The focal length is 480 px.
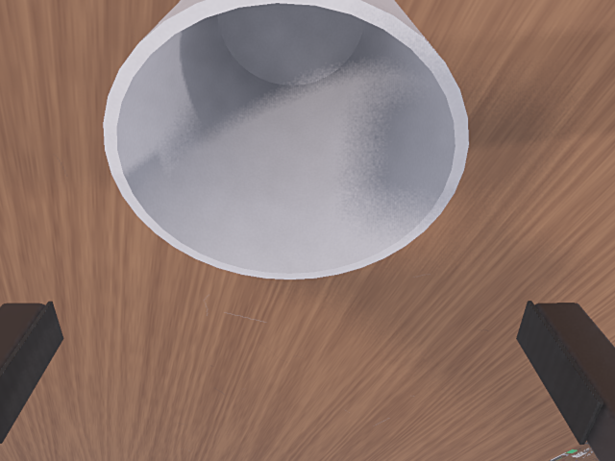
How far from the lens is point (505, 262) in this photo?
0.953 feet

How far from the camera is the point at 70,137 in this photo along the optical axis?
22.2cm

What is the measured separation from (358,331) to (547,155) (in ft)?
0.572

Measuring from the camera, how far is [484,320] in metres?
0.336

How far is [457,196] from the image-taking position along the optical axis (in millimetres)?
252

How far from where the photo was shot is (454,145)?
115mm

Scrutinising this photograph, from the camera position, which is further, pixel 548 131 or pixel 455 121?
pixel 548 131

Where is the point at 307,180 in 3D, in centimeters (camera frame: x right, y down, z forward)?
(0.0, -1.8, 17.0)

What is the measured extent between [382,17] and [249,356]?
0.320 m

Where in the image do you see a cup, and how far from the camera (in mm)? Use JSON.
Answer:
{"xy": [286, 133], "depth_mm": 183}

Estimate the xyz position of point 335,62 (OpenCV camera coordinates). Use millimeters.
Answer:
(11, -67, 193)

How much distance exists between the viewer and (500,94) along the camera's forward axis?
8.22 inches

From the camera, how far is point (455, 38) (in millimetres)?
191

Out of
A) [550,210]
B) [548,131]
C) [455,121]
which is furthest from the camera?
[550,210]

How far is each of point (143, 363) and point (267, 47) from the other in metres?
0.289

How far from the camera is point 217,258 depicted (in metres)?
0.144

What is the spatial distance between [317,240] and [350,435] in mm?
395

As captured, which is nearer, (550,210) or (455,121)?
(455,121)
